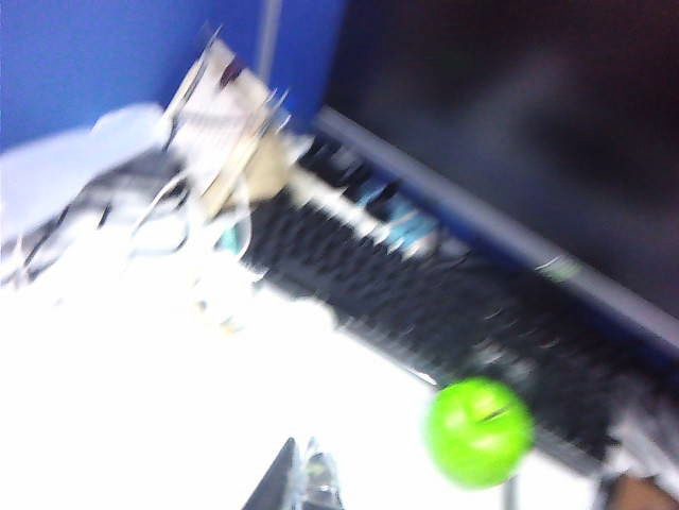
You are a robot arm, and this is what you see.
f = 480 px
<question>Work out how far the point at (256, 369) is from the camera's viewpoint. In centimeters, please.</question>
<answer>43.3 centimeters</answer>
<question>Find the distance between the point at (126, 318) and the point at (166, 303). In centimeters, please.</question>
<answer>3.7 centimeters</answer>
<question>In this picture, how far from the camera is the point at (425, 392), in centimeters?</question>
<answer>46.3 centimeters</answer>
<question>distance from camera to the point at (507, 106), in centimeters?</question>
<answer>42.5 centimeters</answer>
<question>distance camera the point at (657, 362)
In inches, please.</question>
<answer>22.0 inches</answer>
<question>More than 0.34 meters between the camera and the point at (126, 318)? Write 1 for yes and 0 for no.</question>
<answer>1</answer>
